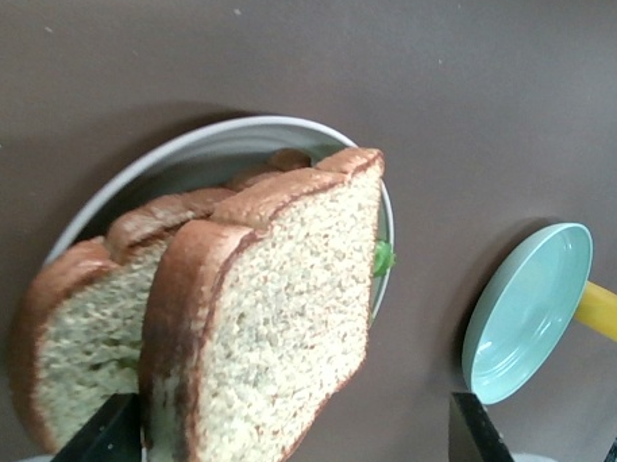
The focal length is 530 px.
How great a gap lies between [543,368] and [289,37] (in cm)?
60.0

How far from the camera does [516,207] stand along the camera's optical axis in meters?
0.445

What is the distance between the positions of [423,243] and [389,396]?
0.144 m

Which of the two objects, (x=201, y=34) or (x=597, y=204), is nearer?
(x=201, y=34)

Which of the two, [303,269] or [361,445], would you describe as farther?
[361,445]

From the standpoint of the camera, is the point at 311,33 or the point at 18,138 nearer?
the point at 18,138

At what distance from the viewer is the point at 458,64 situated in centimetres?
31.9

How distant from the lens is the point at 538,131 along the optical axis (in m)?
0.415

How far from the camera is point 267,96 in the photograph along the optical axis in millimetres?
244

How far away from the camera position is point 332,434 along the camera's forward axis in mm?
408

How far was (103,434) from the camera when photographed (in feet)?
0.430

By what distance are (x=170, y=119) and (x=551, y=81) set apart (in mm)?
311

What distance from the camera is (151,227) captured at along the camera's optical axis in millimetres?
196

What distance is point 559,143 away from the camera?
0.446m

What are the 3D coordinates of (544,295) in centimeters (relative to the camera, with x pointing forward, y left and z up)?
(54.4, -25.0, -6.8)

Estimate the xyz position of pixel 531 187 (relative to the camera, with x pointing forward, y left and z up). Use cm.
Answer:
(44.6, -19.4, 3.8)

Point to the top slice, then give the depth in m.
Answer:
[280, 322], 0.178 m

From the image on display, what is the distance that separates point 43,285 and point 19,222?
0.122ft
